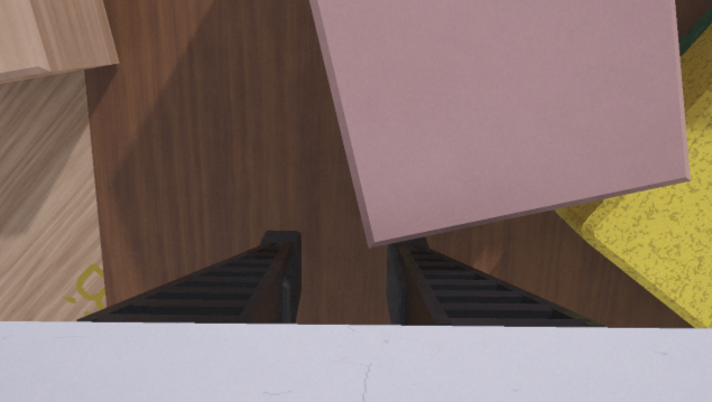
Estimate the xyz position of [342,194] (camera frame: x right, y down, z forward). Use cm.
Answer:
(-0.4, -0.2, 15.8)

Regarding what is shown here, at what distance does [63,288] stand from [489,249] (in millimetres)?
123

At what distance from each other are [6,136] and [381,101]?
0.390 ft

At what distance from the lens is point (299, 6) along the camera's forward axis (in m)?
0.14

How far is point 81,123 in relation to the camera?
0.506ft

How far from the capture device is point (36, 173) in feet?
0.52

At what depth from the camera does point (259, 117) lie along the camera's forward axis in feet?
0.50

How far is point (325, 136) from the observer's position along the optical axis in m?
0.15

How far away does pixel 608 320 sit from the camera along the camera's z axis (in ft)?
0.55

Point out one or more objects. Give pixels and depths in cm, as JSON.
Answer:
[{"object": "block", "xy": [496, 61], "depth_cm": 8.7}]

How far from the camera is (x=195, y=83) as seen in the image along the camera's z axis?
0.15m

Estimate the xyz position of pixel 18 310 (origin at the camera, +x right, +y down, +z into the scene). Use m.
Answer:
(-0.099, 0.032, 0.170)

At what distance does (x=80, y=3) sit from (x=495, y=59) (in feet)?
0.33

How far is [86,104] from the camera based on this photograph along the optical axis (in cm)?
15.3

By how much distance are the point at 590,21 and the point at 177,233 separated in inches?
4.75
